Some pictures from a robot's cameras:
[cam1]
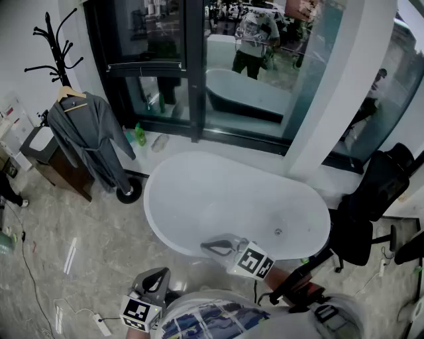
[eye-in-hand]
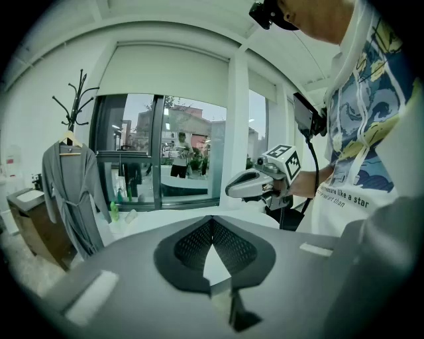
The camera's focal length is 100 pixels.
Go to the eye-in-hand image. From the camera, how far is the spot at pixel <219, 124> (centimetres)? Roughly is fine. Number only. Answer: 127
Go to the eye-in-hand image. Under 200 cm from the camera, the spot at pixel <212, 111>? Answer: yes
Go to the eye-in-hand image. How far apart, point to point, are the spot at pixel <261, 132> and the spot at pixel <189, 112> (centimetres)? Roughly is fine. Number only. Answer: 129
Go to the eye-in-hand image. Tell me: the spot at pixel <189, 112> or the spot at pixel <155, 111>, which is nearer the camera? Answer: spot at pixel <155, 111>
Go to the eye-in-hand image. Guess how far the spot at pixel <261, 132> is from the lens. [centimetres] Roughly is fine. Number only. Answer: 163
